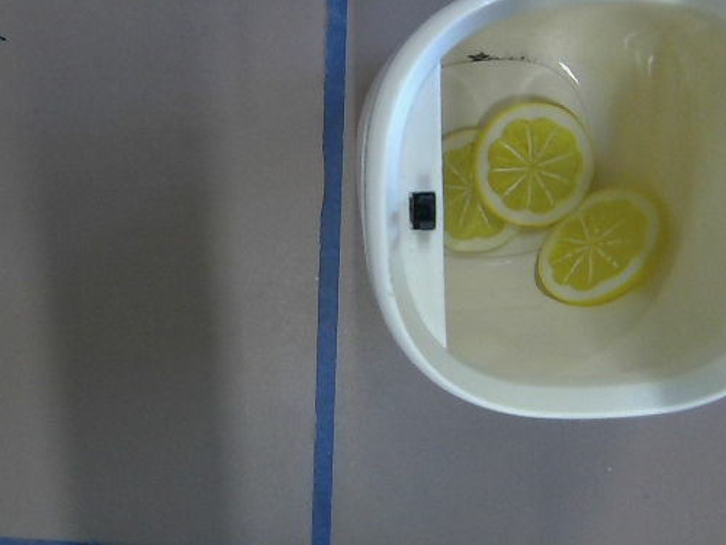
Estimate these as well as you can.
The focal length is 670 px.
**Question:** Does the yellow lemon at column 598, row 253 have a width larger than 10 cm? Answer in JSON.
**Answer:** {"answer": false}

